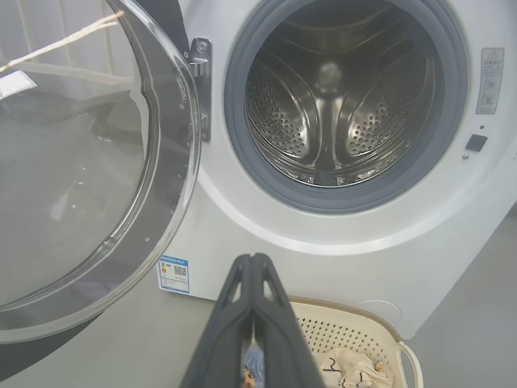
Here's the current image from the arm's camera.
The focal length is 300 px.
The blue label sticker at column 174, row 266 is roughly 6 centimetres across.
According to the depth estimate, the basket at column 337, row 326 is 55 centimetres from the camera.
